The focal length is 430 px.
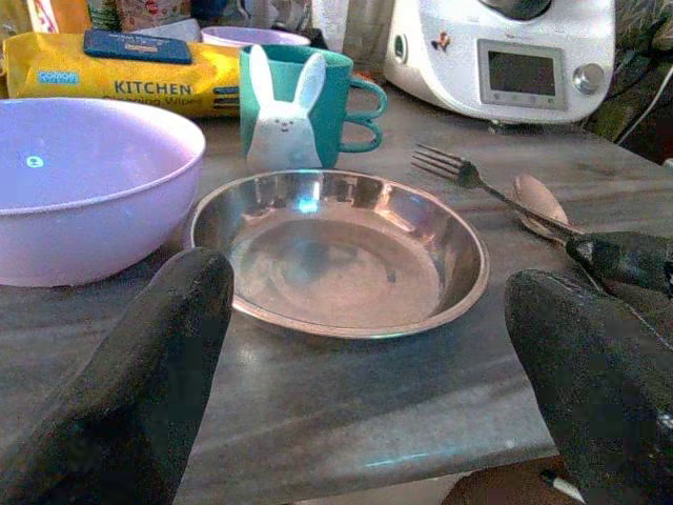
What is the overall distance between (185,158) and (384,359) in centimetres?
15.3

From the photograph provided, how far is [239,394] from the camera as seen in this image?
0.558ft

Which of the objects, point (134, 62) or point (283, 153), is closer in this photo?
point (283, 153)

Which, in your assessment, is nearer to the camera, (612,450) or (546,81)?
(612,450)

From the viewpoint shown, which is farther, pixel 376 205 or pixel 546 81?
pixel 546 81

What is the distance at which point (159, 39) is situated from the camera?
1.396 ft

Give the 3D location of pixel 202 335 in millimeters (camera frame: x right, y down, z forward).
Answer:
(-26, 16, 80)

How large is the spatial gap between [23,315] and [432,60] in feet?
1.59

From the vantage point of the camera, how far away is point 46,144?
0.24 m

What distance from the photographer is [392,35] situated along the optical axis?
57.0 centimetres

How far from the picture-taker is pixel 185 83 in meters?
0.38

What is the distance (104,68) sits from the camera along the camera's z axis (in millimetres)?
360

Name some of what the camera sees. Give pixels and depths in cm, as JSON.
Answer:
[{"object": "plate", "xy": [338, 254], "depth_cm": 25.6}]

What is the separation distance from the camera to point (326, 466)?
15.2 centimetres

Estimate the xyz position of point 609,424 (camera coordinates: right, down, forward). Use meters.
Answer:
(0.042, 0.027, 0.065)

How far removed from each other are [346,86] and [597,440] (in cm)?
27.3

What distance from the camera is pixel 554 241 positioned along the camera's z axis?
0.31 m

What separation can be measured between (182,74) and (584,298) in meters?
0.40
